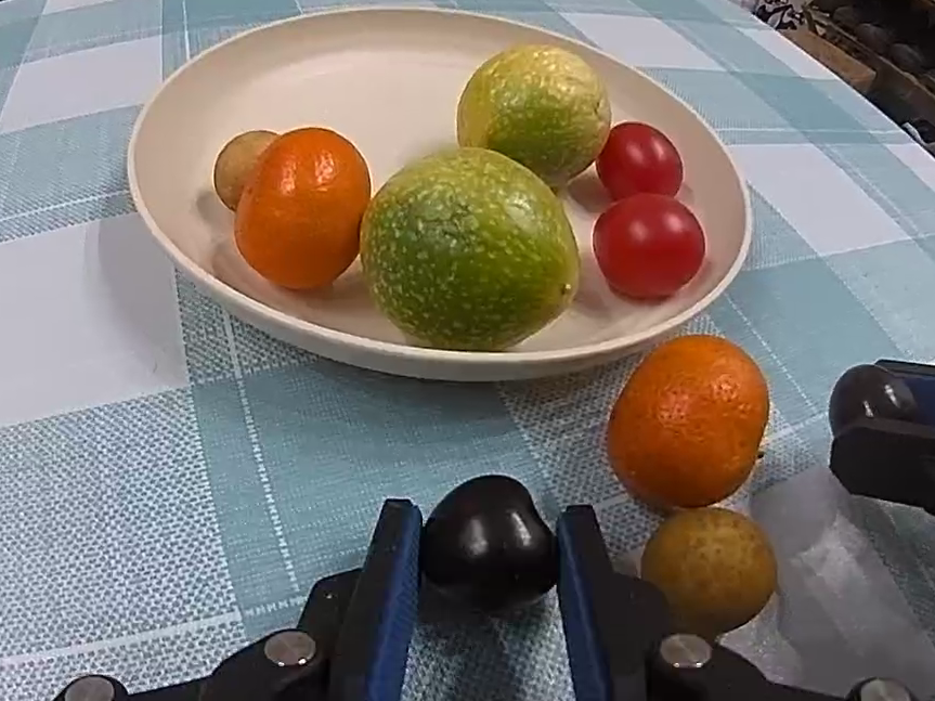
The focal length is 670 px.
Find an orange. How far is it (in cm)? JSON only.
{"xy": [303, 200], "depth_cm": 15.0}
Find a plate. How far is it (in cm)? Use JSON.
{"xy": [371, 74], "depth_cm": 25.5}
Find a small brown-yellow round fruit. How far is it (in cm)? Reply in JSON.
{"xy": [713, 562], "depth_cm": 11.9}
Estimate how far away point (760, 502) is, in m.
0.16
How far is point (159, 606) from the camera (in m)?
0.12
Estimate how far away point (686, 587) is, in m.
0.12
